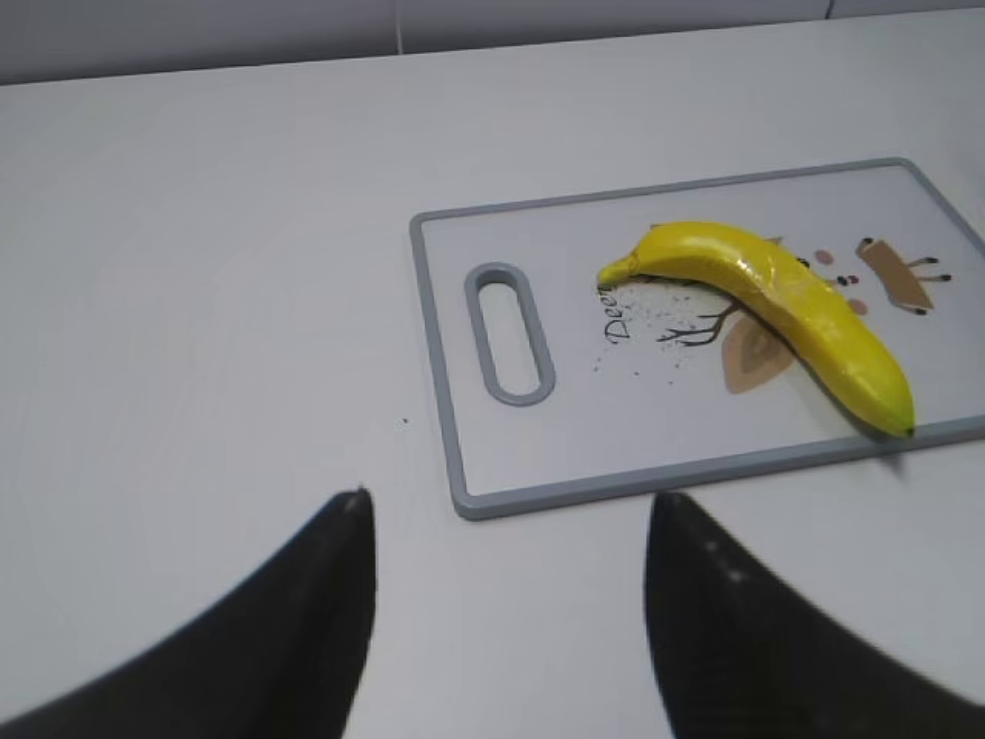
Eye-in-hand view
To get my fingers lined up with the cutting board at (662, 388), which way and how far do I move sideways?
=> 8.6 centimetres to the right.
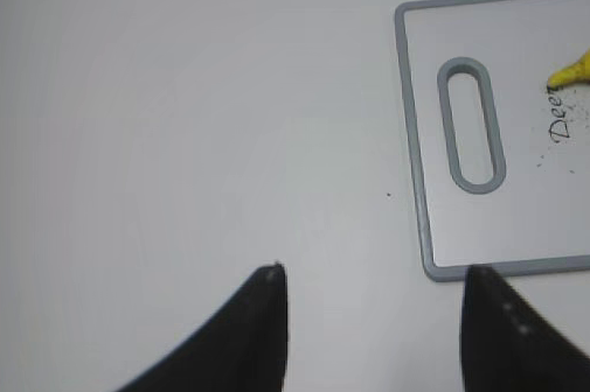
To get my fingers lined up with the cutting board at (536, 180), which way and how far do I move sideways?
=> 11.7 centimetres to the right.
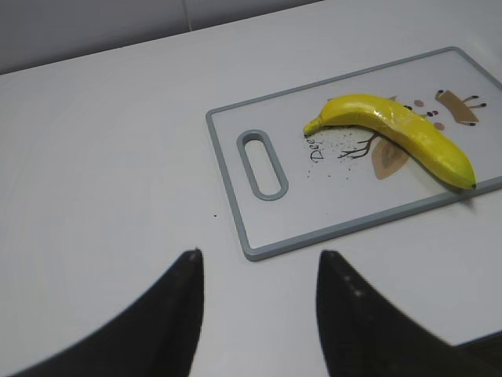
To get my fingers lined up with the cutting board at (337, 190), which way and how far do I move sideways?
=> 8.4 centimetres to the right.
